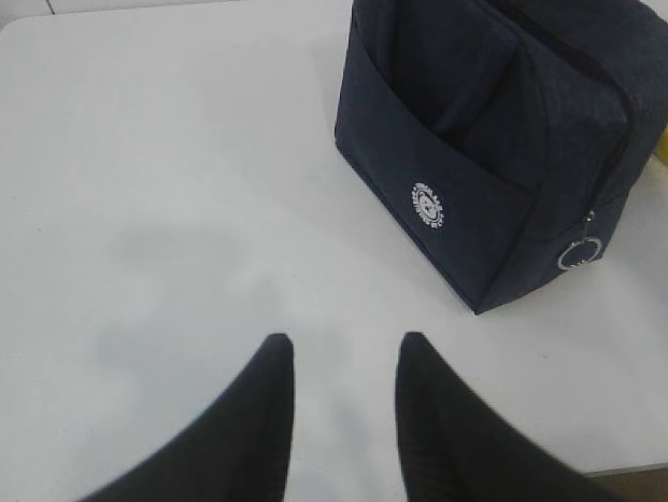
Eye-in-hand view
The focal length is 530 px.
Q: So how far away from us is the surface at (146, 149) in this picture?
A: 480 millimeters
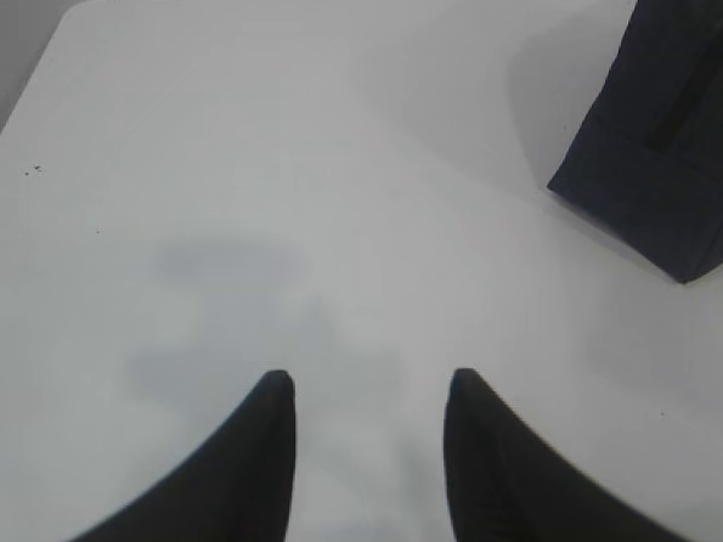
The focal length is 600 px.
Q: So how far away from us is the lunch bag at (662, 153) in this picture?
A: 365 millimeters
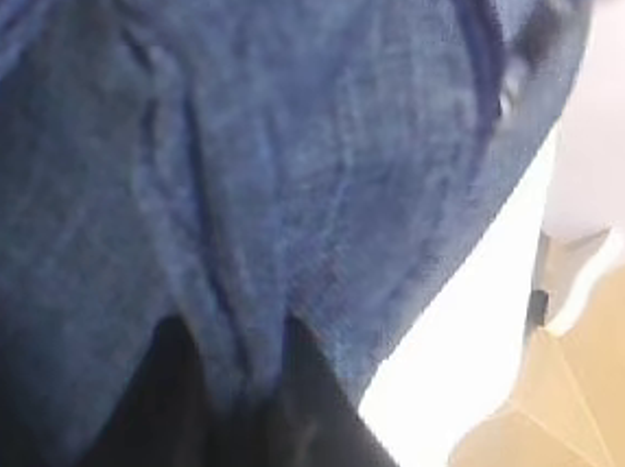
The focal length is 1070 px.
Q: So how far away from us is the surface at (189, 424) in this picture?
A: 94 millimeters
